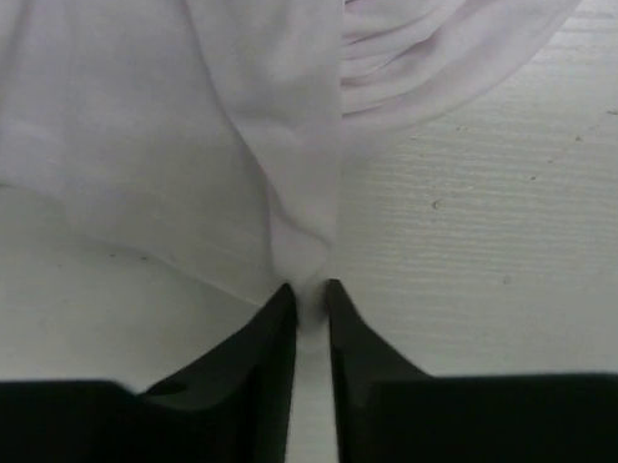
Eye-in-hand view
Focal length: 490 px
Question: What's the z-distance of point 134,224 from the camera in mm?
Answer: ~147 millimeters

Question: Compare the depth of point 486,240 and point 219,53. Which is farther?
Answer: Point 486,240

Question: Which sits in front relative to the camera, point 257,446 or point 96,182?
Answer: Point 257,446

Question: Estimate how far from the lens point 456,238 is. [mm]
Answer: ~150 millimeters

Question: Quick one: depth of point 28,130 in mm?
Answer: ~138 millimeters

